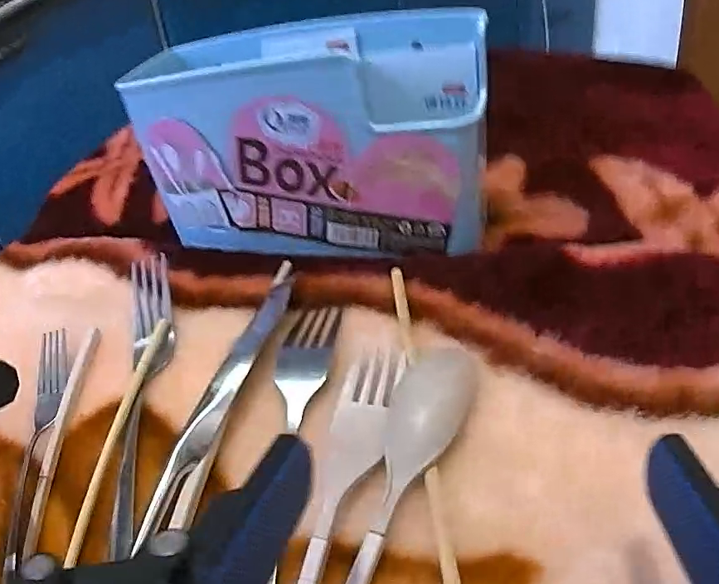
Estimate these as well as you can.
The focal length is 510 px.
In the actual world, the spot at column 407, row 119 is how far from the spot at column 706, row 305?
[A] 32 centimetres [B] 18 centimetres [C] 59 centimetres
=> B
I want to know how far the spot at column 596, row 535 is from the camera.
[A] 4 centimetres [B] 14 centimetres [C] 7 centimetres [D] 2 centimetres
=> B
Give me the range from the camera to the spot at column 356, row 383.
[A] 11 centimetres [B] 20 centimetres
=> B
